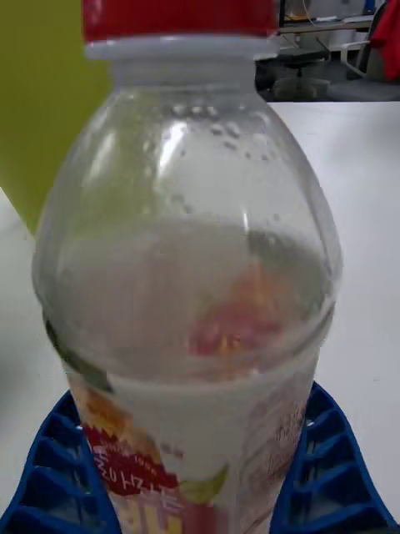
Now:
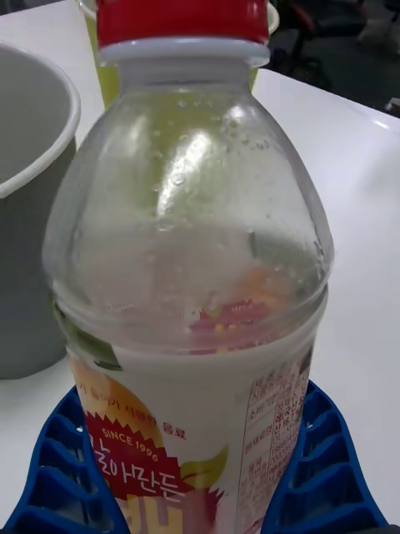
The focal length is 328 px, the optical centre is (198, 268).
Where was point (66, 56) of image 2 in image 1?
out of view
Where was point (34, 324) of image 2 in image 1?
out of view
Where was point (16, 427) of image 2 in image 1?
out of view
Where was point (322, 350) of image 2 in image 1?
[359, 352]
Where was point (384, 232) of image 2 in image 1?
[372, 189]
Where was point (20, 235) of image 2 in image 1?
out of view
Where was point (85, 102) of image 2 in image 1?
out of view
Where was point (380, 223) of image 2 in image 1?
[362, 182]
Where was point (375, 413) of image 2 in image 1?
out of view
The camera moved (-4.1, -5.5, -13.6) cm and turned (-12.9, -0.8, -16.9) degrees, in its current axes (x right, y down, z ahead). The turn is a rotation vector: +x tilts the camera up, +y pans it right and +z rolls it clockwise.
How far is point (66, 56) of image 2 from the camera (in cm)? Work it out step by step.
Match in image 1: out of view, so can't triangulate
Depth by eye ≈ 74.6 cm
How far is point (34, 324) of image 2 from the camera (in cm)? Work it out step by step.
Match in image 1: out of view, so can't triangulate
Depth by eye ≈ 25.2 cm
